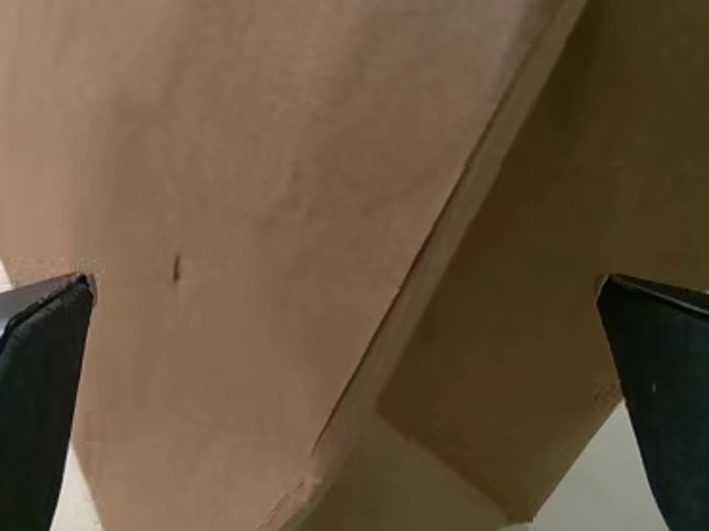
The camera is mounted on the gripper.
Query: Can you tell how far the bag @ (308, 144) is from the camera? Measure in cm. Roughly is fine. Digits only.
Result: 10
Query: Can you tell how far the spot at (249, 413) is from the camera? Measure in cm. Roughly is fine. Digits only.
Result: 11
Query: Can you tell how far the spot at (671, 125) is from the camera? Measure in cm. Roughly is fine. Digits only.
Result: 11
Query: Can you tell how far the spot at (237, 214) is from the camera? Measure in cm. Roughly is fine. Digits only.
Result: 11
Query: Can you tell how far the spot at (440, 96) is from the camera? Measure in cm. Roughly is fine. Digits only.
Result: 8
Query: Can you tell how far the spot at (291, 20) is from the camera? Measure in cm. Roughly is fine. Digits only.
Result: 10
